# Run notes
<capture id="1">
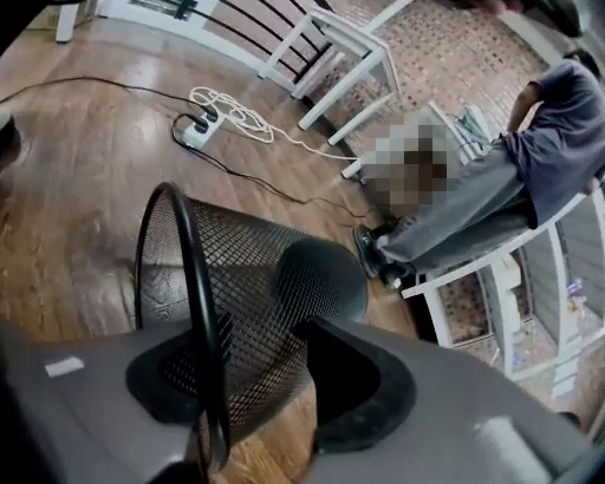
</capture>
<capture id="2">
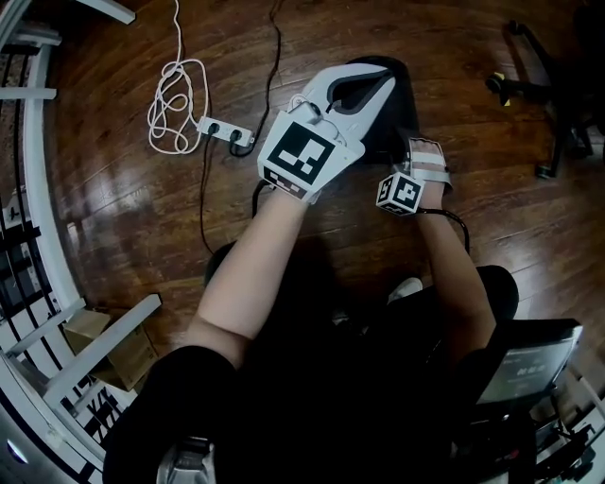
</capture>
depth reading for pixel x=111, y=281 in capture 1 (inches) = 5.6
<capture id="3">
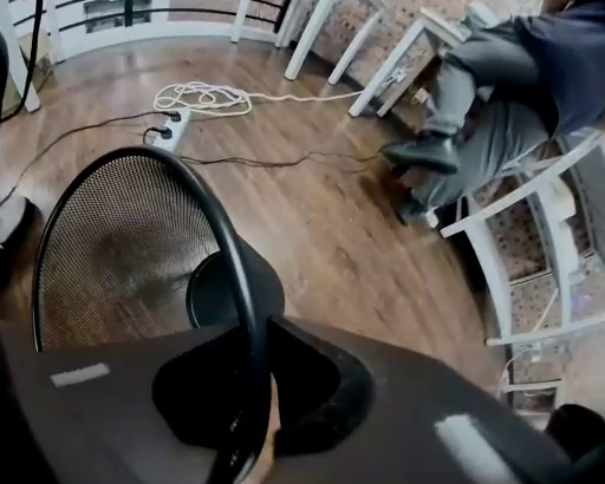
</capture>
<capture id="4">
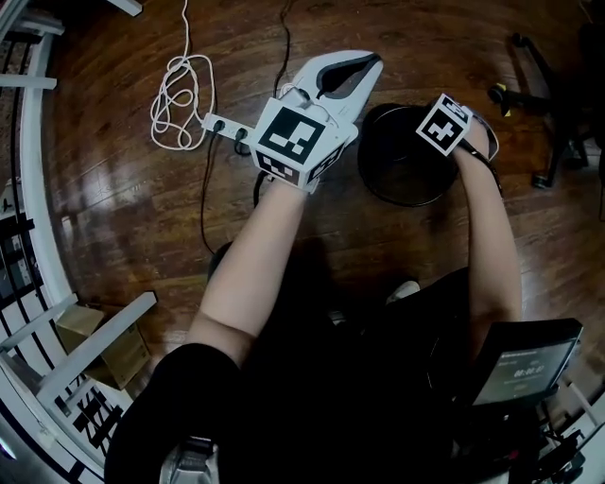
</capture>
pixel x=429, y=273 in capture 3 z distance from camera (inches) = 27.2
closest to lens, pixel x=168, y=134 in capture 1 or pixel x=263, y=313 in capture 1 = pixel x=263, y=313 in capture 1
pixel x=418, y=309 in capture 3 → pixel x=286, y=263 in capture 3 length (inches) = 20.8
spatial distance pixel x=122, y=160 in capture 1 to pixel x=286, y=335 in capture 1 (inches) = 14.4
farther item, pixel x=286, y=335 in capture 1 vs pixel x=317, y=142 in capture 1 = pixel x=317, y=142 in capture 1
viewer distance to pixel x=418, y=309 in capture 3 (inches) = 23.0
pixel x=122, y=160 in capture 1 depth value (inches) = 7.6
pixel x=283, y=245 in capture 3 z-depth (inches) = 16.4
